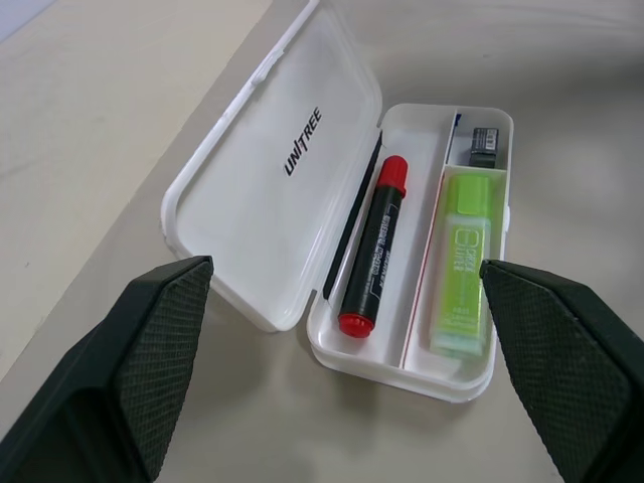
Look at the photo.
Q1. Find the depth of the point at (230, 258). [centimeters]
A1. Roughly 16.4 centimeters.

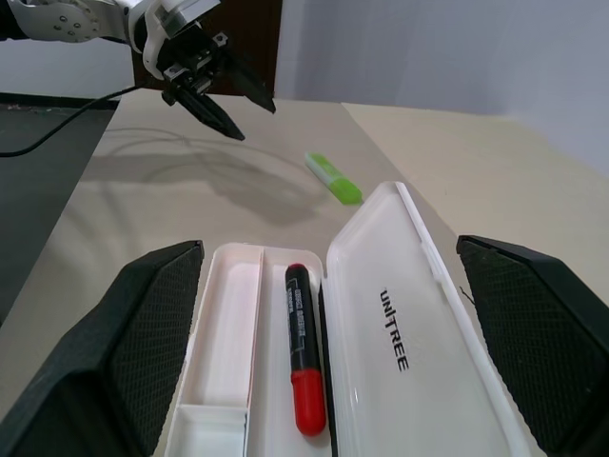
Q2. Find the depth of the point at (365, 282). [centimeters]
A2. Roughly 25.4 centimeters.

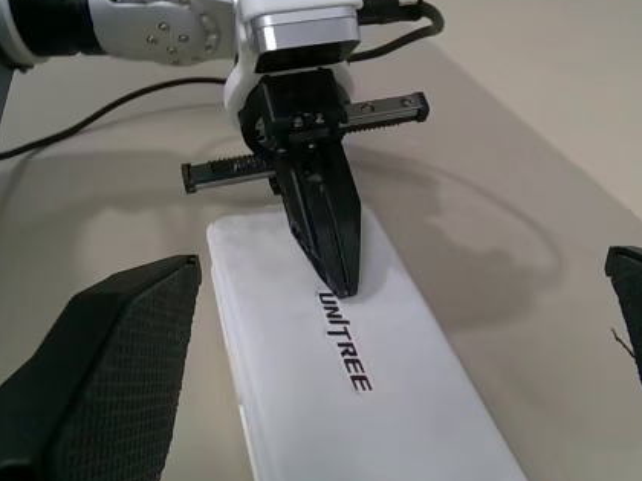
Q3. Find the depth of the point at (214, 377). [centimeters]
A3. Roughly 27.1 centimeters.

